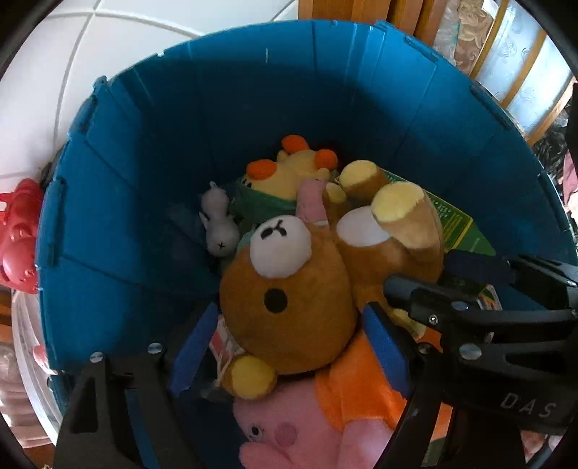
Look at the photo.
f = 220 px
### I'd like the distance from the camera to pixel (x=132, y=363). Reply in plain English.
Looks like 6.3 centimetres.

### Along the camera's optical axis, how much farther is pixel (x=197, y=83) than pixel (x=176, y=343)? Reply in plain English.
Roughly 15.9 centimetres.

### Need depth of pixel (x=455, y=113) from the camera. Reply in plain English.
16.6 centimetres or so.

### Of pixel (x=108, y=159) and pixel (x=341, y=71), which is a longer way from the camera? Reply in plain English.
Pixel (x=341, y=71) is the more distant one.

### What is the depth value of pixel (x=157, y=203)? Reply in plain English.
Looks like 20.7 centimetres.

